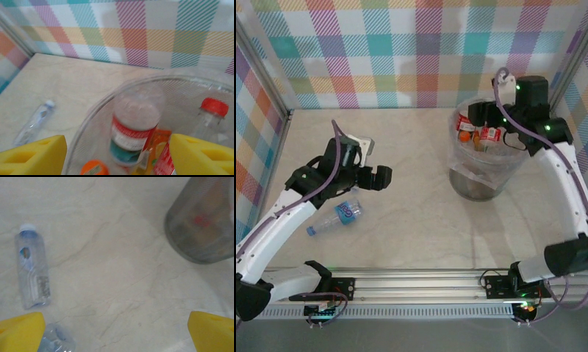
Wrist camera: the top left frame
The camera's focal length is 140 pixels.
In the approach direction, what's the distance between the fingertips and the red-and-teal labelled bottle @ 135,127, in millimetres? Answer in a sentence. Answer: Along where the gripper points, the separation between its tips and the red-and-teal labelled bottle @ 135,127 is 62 mm.
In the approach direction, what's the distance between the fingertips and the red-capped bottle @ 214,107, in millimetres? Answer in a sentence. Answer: Along where the gripper points, the separation between its tips and the red-capped bottle @ 214,107 is 88 mm.
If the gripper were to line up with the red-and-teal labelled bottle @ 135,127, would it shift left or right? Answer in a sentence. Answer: To center on the red-and-teal labelled bottle @ 135,127, the arm must translate right.
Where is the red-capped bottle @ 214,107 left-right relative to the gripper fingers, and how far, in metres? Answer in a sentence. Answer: The side offset from the fingertips to the red-capped bottle @ 214,107 works out to 0.127 m to the right.
